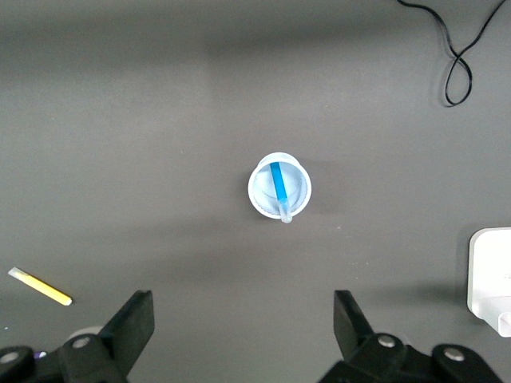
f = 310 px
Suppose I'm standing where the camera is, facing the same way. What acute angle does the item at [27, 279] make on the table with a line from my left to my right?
30°
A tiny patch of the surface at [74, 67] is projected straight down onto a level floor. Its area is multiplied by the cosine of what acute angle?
0°
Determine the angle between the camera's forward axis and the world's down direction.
12°
